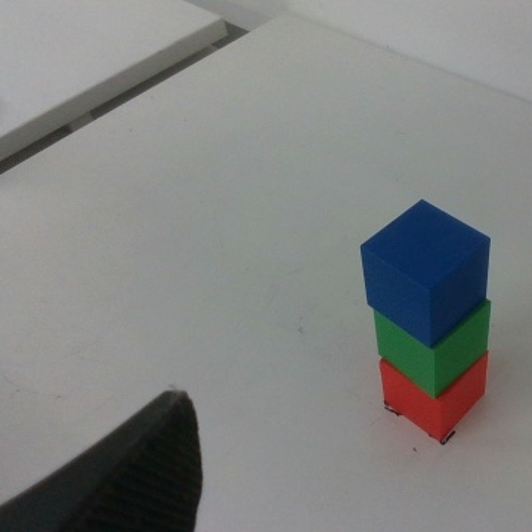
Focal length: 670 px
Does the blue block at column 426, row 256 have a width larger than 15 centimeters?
No

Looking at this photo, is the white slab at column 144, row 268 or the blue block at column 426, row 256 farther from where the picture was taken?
The white slab.

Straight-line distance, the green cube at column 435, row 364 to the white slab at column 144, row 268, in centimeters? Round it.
Looks like 31 centimeters.

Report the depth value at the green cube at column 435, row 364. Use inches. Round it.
I'd estimate 15 inches.

